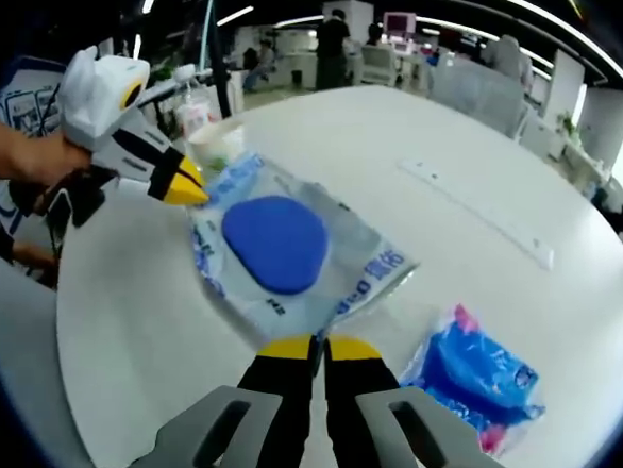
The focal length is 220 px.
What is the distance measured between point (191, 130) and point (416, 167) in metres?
0.346

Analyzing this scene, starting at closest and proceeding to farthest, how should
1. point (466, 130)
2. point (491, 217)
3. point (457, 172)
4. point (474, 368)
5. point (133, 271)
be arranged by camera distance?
1. point (474, 368)
2. point (133, 271)
3. point (491, 217)
4. point (457, 172)
5. point (466, 130)

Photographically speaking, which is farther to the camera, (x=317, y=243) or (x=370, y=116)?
(x=370, y=116)

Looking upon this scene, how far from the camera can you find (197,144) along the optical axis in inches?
8.86

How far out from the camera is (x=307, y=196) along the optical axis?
8.17 inches

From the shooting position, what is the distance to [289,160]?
13.17 inches

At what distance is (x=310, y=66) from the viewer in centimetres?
327.1

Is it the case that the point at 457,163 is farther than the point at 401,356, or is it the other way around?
the point at 457,163

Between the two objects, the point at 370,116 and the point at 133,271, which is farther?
the point at 370,116

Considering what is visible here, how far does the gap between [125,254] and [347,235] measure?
274 mm

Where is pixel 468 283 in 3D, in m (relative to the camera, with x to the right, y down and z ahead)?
(0.156, 0.049, 0.181)

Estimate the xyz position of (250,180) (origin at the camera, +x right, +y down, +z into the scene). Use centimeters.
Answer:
(-6.5, -5.7, 22.8)

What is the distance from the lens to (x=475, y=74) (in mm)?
618

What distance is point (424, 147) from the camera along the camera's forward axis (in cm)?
37.1

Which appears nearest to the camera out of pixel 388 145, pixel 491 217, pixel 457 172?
pixel 491 217

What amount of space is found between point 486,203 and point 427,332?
0.234 metres

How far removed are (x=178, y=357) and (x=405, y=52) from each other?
3588mm

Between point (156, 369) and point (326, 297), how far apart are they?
163mm

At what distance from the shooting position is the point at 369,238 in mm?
156

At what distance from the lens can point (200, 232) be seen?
0.193 metres

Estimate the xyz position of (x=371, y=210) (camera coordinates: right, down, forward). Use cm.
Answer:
(6.9, -2.8, 25.3)

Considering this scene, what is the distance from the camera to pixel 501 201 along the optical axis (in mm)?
265

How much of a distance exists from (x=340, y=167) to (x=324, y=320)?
24.1 cm
